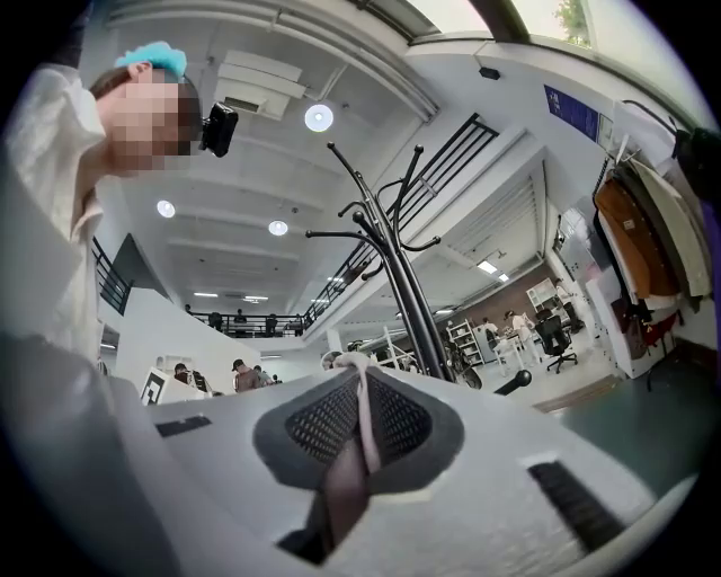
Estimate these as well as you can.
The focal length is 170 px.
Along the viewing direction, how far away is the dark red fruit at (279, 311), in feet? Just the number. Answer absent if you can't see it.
absent

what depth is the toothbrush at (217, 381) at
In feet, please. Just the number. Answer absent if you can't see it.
absent

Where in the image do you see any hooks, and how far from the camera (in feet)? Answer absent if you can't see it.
(371, 231), 1 foot

